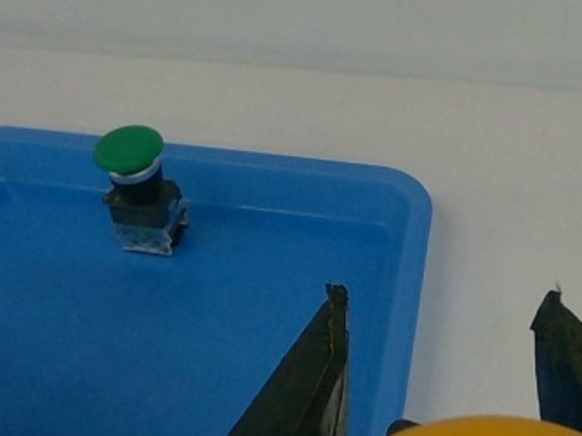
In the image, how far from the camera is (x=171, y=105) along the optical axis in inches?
21.84

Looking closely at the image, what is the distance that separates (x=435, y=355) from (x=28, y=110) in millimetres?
375

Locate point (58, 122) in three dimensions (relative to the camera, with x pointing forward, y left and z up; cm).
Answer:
(54.8, 17.4, 7.3)

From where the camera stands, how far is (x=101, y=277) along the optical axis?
1.401ft

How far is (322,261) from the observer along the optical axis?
1.369 ft

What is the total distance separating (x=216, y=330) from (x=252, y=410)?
31.7 cm

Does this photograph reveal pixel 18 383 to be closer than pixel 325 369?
No

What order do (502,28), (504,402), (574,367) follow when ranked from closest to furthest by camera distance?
(574,367) < (504,402) < (502,28)

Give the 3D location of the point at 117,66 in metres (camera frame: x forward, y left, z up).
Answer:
(0.604, 0.145, 0.128)

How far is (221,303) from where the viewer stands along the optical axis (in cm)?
40.3

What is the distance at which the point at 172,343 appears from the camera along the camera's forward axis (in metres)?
0.39

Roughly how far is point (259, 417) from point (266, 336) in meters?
0.31

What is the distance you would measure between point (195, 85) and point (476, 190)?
24.8 cm

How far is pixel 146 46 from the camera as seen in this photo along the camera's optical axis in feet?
2.06

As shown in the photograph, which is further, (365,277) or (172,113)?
(172,113)

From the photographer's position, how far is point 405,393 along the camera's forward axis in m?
0.32

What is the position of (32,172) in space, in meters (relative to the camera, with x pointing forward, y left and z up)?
(0.490, 0.171, 0.031)

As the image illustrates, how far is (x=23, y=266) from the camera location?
0.44m

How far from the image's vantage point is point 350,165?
17.05 inches

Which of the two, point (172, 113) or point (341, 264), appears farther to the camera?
point (172, 113)

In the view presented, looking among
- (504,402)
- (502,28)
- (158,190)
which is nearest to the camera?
(504,402)

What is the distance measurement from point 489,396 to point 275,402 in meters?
0.29

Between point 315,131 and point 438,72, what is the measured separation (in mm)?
132
